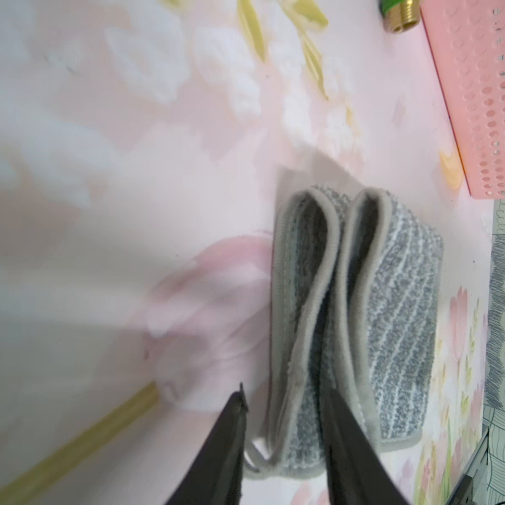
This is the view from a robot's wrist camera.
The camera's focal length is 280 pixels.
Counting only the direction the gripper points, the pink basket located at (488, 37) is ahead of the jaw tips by 23.9 centimetres.
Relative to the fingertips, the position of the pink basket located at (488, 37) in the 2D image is higher.
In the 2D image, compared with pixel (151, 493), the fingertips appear higher.
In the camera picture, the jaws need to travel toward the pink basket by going up.
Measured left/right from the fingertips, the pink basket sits 17.9 centimetres right.
